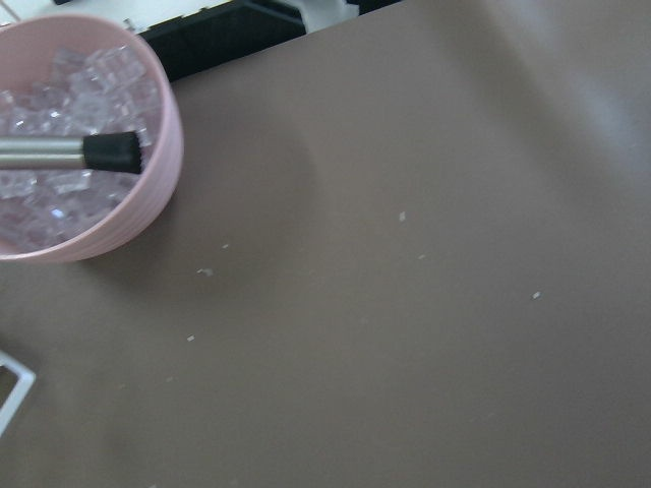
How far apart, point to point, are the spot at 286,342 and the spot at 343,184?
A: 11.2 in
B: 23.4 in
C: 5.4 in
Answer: C: 5.4 in
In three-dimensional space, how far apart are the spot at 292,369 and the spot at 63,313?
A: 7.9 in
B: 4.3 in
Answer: A: 7.9 in
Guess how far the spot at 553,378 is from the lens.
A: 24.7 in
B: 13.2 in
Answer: B: 13.2 in
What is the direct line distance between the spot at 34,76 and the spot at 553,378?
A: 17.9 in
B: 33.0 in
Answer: A: 17.9 in
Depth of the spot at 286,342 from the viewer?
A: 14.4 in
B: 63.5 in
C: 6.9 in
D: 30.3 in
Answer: A: 14.4 in
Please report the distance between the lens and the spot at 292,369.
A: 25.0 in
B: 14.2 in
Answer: B: 14.2 in
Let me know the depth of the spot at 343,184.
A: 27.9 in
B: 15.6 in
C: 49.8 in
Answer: B: 15.6 in
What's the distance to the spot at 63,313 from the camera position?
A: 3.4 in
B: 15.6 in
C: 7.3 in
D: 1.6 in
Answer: B: 15.6 in
